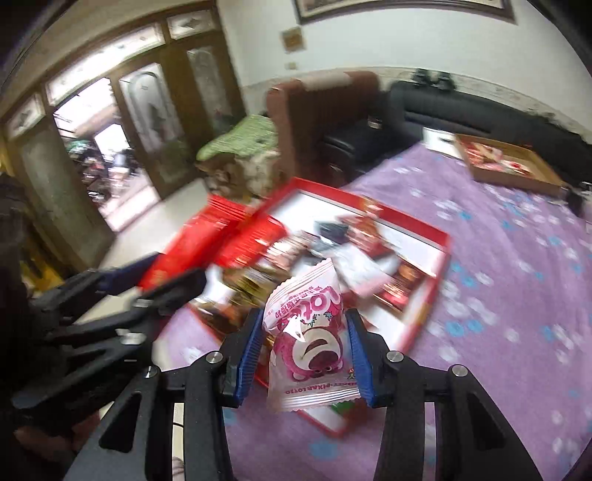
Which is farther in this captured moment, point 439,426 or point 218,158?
point 218,158

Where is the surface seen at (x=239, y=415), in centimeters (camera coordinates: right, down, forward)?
(-5.8, 14.8, 16.6)

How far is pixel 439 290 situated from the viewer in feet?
0.750

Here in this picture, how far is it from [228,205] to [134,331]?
9.7cm

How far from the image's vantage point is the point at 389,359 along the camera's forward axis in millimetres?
73

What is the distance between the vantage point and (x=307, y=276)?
0.112 m

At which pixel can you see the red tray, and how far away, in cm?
(442, 242), 25.4 cm

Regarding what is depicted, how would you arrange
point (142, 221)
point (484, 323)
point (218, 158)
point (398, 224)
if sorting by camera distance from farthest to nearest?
point (142, 221)
point (218, 158)
point (398, 224)
point (484, 323)

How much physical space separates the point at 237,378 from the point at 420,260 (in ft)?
0.844

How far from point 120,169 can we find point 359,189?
409.5 cm

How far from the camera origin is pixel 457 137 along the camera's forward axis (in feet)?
1.483

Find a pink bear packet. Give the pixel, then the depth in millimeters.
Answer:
(307, 344), 93 millimeters

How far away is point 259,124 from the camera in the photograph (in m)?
2.142

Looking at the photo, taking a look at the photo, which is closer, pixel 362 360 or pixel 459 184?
pixel 362 360

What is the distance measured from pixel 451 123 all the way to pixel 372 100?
2.193 feet

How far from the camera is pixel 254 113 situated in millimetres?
2710

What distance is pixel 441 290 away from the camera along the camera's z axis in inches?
8.98

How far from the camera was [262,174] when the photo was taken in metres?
1.593

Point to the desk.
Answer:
(511, 281)

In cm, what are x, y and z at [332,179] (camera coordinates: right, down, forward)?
(19.9, -48.9, 141.8)
